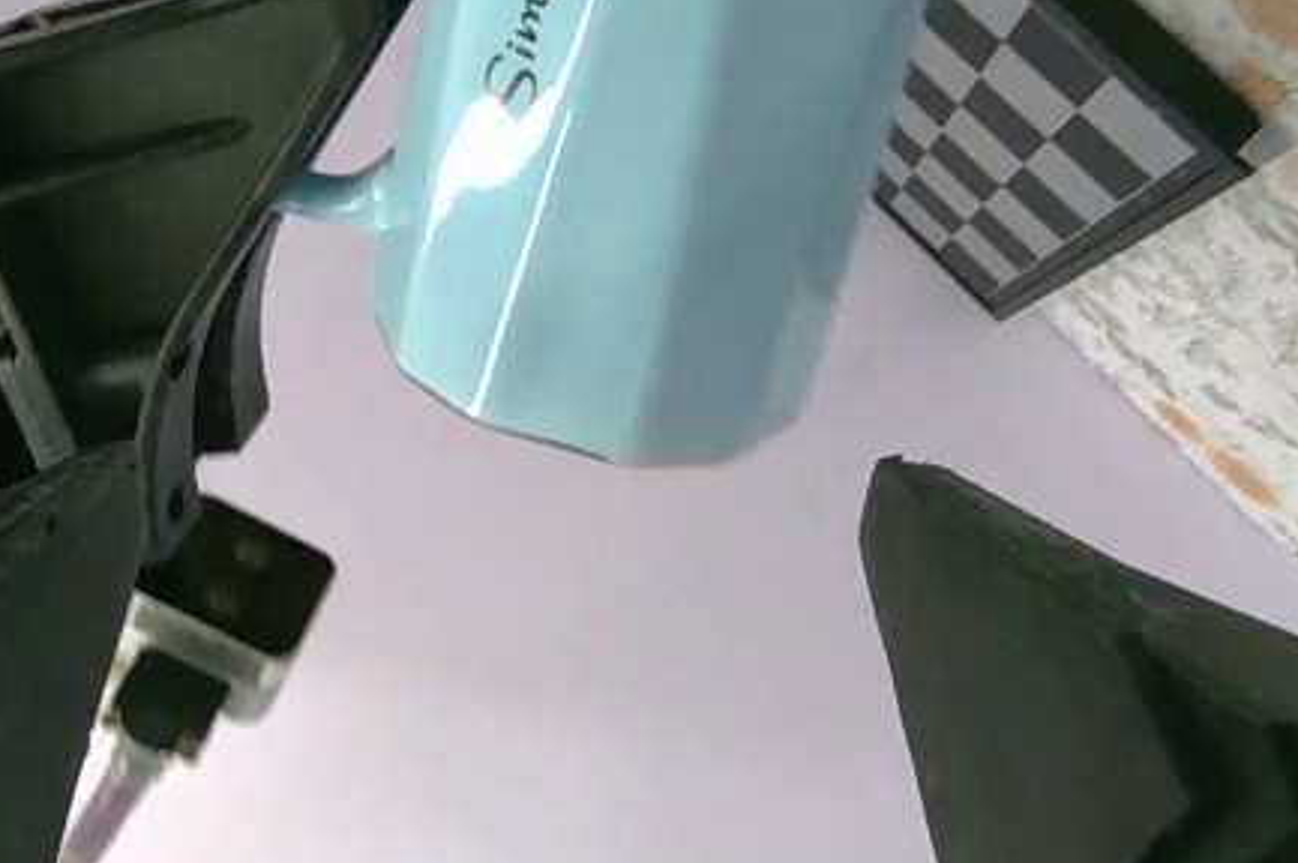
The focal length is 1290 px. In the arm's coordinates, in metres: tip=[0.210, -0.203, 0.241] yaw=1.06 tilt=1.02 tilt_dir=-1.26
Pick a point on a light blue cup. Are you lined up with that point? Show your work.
Light blue cup: at (610, 199)
Where the gripper would land, going straight down: above the image
Offset right in the image: about -0.019 m
Offset up in the image: about -0.037 m
Image right, in the arm's axes = (cos(yaw), sin(yaw)) = (cos(1.06), sin(1.06)) = (0.489, 0.872)
Image up, in the arm's axes = (-sin(yaw), cos(yaw)) = (-0.872, 0.489)
Move = offset right * image right + offset up * image up = -0.019 * (0.489, 0.872) + (-0.037) * (-0.872, 0.489) = (0.023, -0.035) m
New position = tip + move = (0.210, -0.203) + (0.023, -0.035) = (0.233, -0.238) m
Length of the move = sqrt(0.023^2 + (-0.035)^2) = 0.042 m
Lined up (within 0.02 m)? 0.042 >= 0.02, so no
